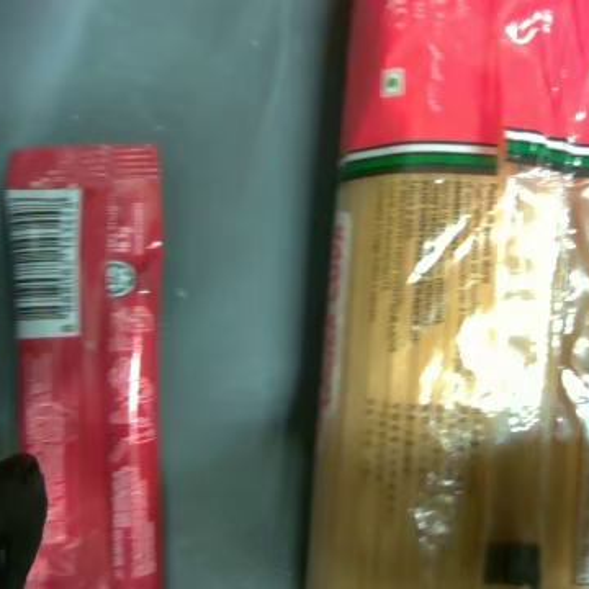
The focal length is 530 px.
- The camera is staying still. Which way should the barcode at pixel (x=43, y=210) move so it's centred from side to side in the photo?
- right
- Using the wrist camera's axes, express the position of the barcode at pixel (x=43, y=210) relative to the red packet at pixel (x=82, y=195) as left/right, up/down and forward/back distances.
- left by 7mm, then down by 3mm, then back by 2mm
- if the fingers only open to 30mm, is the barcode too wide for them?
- no
